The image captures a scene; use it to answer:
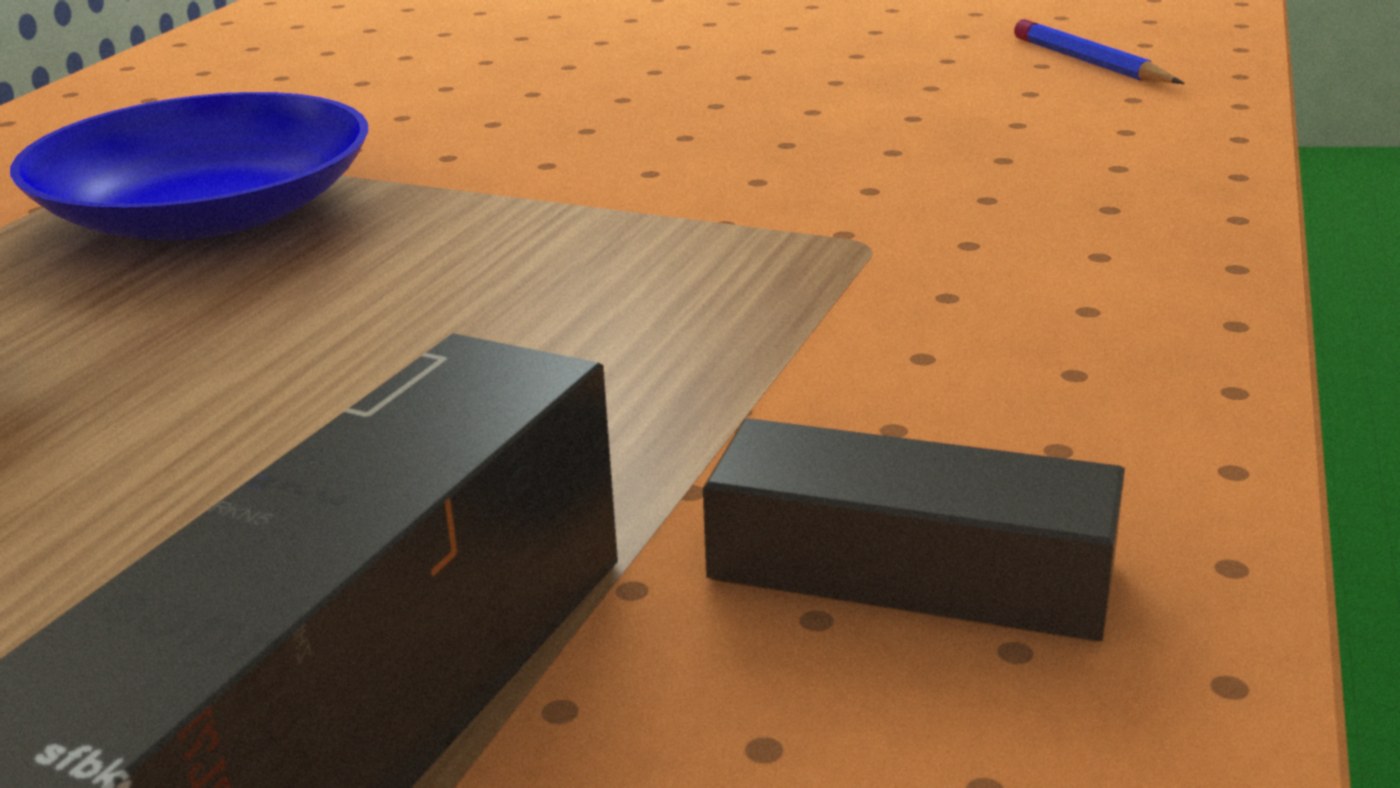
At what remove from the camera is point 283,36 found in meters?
0.745

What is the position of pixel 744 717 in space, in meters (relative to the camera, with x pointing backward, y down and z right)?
(-0.289, 0.062, 0.009)

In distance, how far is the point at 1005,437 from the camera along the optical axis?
379 millimetres

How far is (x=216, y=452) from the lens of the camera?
1.264 ft

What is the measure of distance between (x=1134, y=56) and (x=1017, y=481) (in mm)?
378

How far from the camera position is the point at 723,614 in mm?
318

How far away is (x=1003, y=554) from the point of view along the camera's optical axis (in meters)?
0.302

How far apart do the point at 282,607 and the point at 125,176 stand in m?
0.362

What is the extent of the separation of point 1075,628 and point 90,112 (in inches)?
19.98

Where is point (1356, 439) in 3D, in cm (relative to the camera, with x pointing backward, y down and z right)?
(-194.9, 5.9, 84.6)

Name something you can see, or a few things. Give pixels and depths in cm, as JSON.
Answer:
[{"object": "block", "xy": [916, 526], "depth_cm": 30.5}]

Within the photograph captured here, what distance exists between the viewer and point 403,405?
29.7cm

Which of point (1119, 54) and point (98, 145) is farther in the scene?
point (1119, 54)

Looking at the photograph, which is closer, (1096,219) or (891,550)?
(891,550)

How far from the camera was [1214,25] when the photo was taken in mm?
704

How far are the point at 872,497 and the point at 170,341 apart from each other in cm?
23.6

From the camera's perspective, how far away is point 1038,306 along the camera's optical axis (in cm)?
44.5
